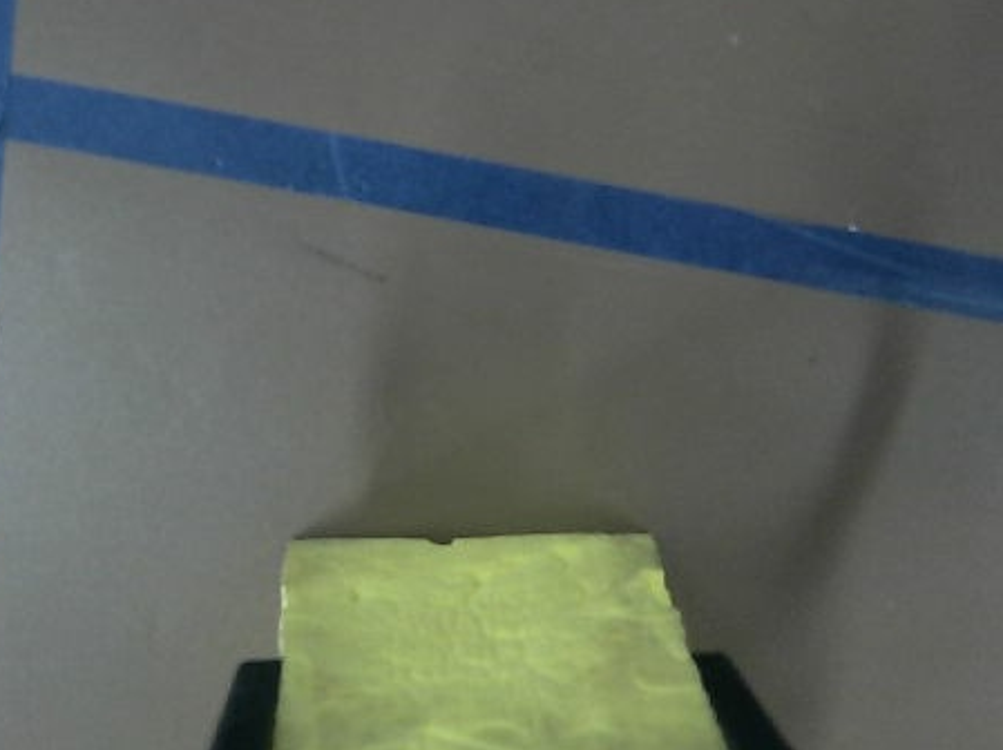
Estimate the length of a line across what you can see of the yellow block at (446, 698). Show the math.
Physical size ~ 5.6 cm
Edges: (282, 698), (704, 698)
Size in pixels = 704 - 282 = 422 px
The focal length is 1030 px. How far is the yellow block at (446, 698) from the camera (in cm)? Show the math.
Depth = focal length * physical size / size in pixels = 1030 * 5.6 / 422 = 13.7 cm
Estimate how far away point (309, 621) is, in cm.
15.5
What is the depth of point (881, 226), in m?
0.159
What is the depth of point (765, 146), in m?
0.156
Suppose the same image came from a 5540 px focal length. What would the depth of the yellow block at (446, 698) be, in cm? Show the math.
Depth = focal length * physical size / size in pixels = 5540 * 5.6 / 422 = 73.5 cm
